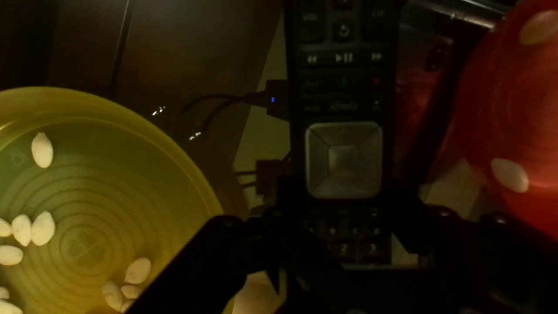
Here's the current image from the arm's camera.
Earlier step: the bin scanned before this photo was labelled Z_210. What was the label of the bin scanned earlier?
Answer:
It was Z_210.
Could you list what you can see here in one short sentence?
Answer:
I can see a yellow bowl with pale seed-like pieces, a dark remote, a red object with pale spots, and dark gripper fingers.
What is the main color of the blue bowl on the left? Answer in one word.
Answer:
Yellow
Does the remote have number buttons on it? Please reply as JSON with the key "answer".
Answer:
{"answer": "yes"}
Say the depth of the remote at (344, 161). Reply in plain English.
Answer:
0.142 metres or so.
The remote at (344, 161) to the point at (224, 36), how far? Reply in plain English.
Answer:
Around 0.160 metres, point to point.
